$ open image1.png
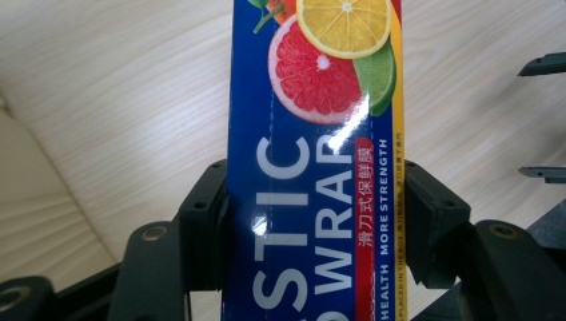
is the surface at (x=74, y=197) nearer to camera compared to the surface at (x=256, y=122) no
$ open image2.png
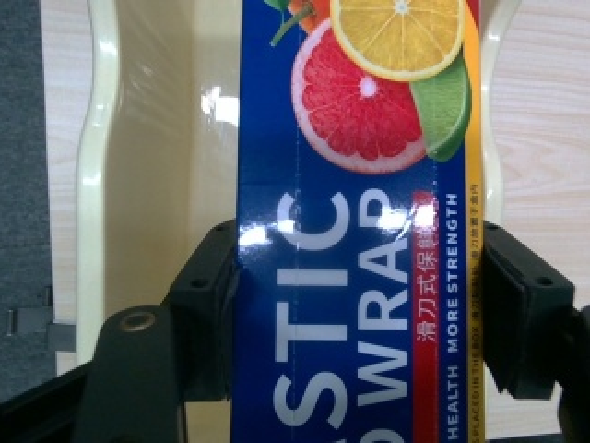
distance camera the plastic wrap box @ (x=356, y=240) 8.3 cm
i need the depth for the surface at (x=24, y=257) 92.4 cm
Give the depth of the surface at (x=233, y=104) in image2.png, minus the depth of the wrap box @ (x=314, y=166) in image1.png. 21.5 cm
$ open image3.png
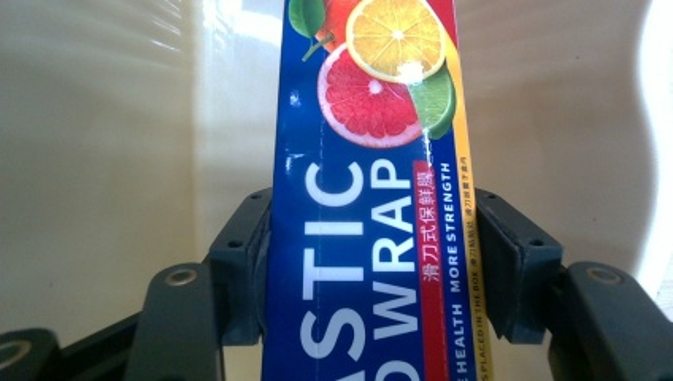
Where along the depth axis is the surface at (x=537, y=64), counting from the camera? 22.9 cm
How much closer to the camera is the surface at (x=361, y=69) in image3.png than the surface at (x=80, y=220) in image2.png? 5.6 cm
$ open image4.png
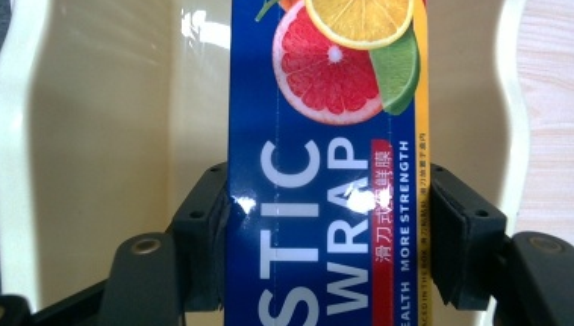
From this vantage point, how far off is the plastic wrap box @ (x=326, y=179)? 8.3 cm
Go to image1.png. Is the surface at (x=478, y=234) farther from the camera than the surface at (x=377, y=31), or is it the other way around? the surface at (x=377, y=31)
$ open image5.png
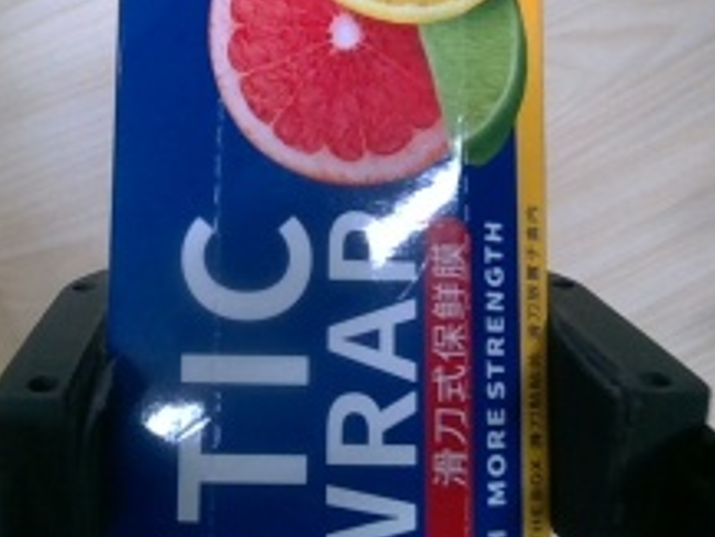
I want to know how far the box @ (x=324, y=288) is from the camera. 8.3 cm
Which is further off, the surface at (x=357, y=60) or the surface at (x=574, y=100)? the surface at (x=574, y=100)
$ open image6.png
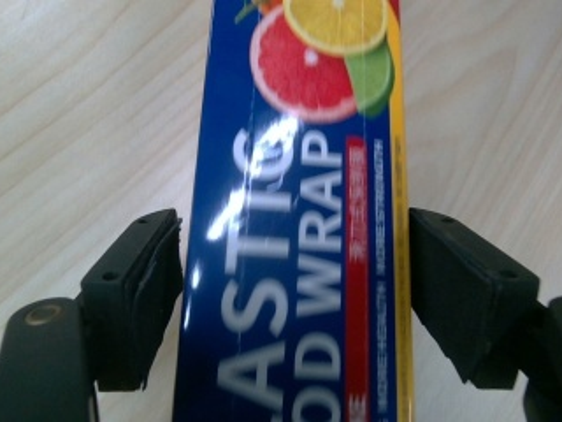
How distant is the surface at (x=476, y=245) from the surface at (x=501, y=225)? 8.7 cm
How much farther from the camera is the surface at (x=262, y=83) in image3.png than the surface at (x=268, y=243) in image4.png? 12.5 cm
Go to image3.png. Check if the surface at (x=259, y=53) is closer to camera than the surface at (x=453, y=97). no
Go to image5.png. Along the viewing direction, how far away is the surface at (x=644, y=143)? 40.4 cm
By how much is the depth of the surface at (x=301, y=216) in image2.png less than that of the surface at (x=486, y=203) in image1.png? 24.5 cm
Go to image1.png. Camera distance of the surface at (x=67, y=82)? 23.8 cm
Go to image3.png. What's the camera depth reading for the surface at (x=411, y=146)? 9.0 cm
